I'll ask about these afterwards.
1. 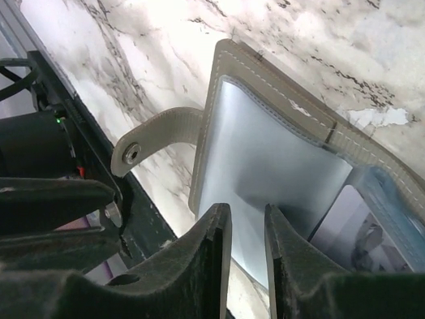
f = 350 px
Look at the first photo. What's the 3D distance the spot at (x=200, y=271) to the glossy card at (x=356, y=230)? Roughly 6.0 centimetres in a straight line.
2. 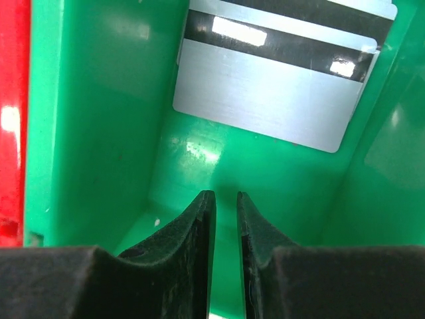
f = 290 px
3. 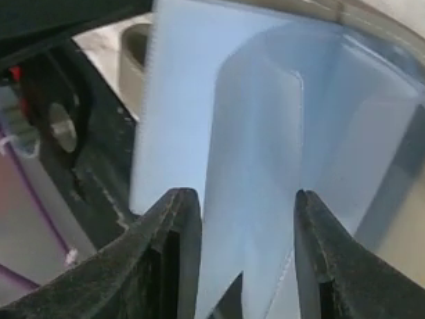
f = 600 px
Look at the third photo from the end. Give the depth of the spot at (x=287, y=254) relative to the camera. The camera is 8.7 centimetres from the spot at (x=287, y=254).
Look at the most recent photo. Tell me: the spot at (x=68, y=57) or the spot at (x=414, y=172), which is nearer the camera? That's the spot at (x=414, y=172).
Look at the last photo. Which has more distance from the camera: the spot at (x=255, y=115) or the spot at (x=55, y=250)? The spot at (x=55, y=250) is the more distant one.
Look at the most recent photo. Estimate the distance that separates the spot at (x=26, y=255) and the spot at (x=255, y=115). Around 43.4 centimetres, point to point.
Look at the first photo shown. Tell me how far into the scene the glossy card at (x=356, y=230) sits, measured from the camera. It's roughly 11.3 centimetres from the lens.
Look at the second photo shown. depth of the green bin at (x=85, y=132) Depth: 9.1 centimetres.
